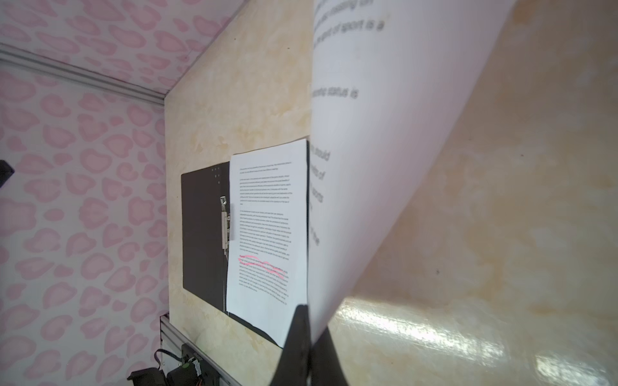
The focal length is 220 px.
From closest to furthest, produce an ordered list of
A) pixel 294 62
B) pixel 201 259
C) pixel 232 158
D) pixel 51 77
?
pixel 294 62
pixel 232 158
pixel 201 259
pixel 51 77

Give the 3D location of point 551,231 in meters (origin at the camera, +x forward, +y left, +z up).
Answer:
(0.161, -0.183, -0.026)

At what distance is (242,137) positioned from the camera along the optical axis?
43.0 cm

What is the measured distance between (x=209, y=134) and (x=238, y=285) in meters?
0.33

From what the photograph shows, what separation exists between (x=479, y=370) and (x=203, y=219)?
21.31 inches

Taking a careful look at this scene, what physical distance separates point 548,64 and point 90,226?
98.2cm

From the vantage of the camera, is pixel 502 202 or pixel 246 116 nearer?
pixel 502 202

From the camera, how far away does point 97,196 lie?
2.180 feet

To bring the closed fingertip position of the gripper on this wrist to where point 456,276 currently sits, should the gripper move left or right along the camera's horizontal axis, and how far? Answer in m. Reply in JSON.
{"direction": "right", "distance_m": 0.140}

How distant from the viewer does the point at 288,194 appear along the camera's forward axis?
341 mm

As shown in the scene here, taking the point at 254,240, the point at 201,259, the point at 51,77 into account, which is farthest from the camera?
the point at 51,77

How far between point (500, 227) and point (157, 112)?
99.1 cm

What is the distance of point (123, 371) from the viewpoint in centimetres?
67.8

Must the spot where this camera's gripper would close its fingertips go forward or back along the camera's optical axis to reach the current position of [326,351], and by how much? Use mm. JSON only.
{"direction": "back", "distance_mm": 28}

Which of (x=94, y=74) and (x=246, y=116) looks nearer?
(x=246, y=116)

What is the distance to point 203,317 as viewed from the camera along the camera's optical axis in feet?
1.78

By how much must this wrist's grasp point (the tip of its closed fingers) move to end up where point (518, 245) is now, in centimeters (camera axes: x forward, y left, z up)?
(7.8, -17.1, 1.1)

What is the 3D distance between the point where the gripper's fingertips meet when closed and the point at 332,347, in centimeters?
2.7

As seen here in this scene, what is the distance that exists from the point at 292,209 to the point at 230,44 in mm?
373

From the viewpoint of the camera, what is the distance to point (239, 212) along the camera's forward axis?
433mm

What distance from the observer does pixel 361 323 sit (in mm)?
260

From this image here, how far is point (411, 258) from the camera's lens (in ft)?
0.73

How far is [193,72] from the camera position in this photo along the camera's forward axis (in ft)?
1.93

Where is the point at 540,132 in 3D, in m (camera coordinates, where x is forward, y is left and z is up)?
(0.165, -0.179, 0.043)

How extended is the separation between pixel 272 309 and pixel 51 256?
677 mm

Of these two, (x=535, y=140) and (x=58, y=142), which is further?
(x=58, y=142)

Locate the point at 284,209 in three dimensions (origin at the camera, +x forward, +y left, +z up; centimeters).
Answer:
(34.7, 3.5, -2.5)
